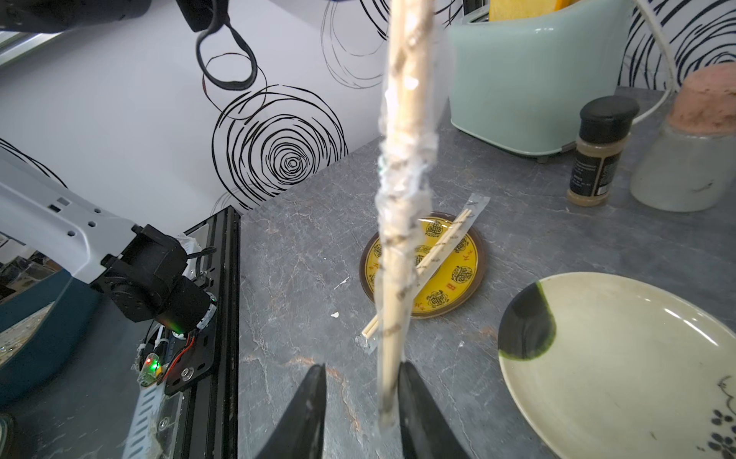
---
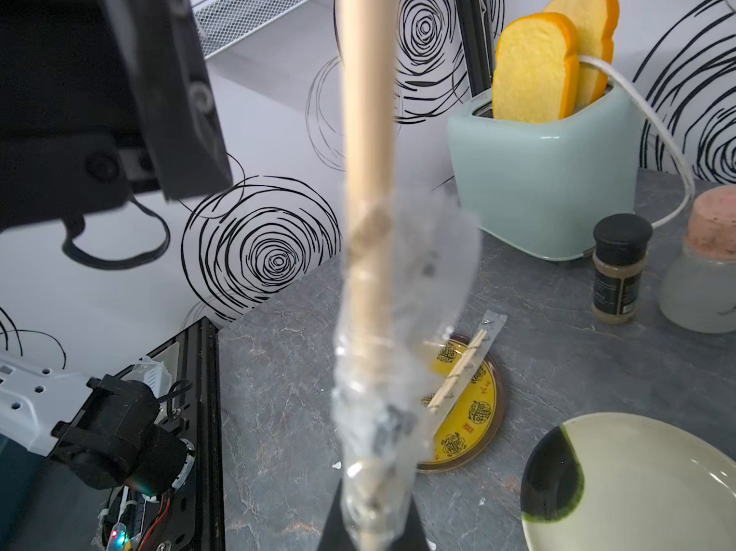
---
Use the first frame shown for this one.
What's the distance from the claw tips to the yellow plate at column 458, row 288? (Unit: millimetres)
217

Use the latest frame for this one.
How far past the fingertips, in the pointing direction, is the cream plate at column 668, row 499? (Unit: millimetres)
81

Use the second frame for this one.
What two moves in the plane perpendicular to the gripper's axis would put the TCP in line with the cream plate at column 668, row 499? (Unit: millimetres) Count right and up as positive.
(210, -140)

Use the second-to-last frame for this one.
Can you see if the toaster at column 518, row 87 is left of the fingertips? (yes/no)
No.

